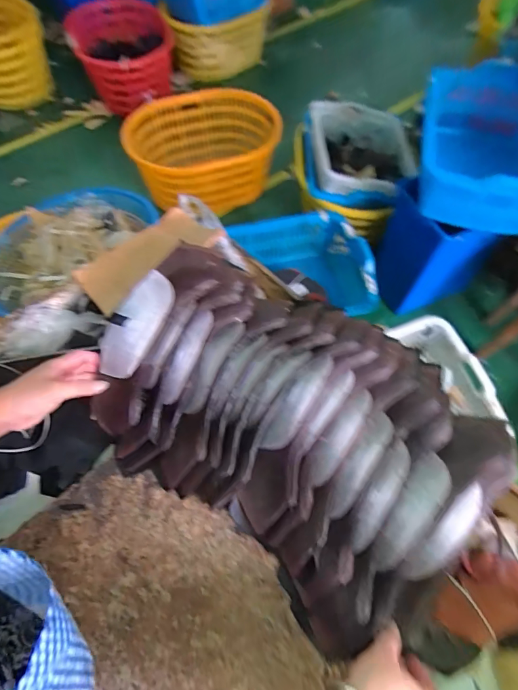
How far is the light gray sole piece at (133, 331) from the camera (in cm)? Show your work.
Edges: (162, 274), (103, 375)
True size ≈ 14.8 cm
Size in pixels = √((162 - 103)² + (375 - 274)²) = 117 px
Focal length ≈ 400 px
Distance = focal length · true size / size in pixels = 400 · 14.8 / 117 = 50.6 cm
